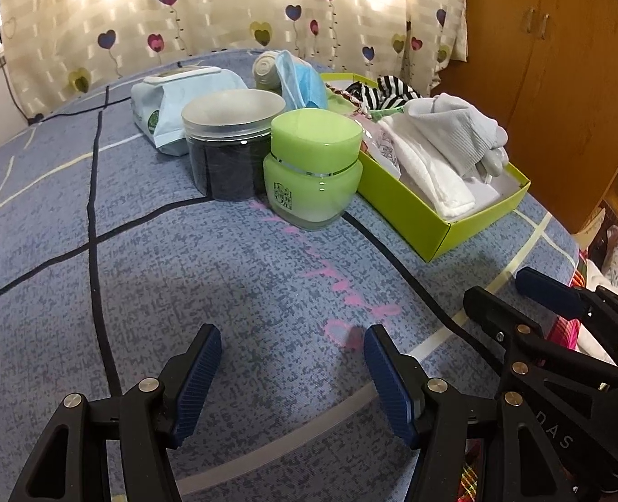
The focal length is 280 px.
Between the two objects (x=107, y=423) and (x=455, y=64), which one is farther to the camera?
(x=455, y=64)

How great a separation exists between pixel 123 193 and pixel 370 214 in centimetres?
18.6

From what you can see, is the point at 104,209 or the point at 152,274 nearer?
the point at 152,274

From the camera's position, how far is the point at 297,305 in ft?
0.440

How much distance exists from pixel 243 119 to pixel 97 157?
19.6 cm

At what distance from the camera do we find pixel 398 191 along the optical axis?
0.523ft

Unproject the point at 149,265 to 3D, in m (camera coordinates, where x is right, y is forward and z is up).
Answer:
(-0.090, 0.140, -0.008)

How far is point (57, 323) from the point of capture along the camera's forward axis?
0.348 feet

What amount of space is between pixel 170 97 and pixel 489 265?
0.886 feet

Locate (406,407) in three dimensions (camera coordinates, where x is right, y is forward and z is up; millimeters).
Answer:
(28, 66, -44)

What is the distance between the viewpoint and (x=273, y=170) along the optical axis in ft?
0.500

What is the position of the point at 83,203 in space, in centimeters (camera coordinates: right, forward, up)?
(-18.3, 17.1, 4.1)

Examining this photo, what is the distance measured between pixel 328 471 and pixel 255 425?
0.115 feet

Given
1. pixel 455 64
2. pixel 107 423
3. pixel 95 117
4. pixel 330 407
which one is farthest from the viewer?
pixel 455 64

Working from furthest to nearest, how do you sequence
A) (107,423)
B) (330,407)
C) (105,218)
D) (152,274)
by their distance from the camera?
(105,218) → (152,274) → (330,407) → (107,423)

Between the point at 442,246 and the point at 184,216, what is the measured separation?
0.526 feet

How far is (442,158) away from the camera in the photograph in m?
0.189

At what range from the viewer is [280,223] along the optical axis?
0.173m

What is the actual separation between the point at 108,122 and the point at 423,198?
0.386 metres

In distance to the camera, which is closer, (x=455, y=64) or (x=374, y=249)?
(x=374, y=249)

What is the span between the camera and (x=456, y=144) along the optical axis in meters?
0.169

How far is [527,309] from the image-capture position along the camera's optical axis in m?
0.141

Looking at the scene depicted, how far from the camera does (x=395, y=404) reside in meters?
0.075
